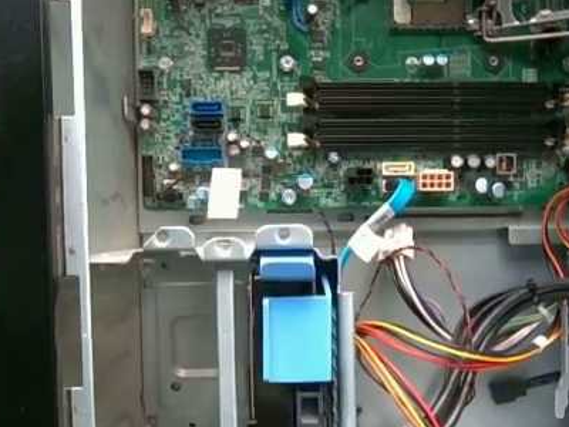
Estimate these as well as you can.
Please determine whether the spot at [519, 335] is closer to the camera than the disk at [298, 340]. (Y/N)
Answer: N.
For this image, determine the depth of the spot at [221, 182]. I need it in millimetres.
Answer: About 254 mm.
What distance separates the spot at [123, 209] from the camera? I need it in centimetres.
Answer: About 28.5 cm.
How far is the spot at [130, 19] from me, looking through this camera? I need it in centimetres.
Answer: About 31.0 cm.
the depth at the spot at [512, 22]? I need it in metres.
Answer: About 0.305 m.
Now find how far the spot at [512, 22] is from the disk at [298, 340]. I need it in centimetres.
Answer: About 23.0 cm.
